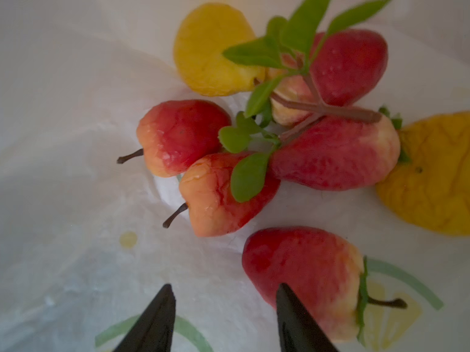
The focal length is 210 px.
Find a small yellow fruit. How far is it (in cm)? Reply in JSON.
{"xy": [447, 192], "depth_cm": 10.0}
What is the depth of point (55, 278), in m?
0.181
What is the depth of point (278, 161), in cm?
12.5
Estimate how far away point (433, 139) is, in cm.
10.6
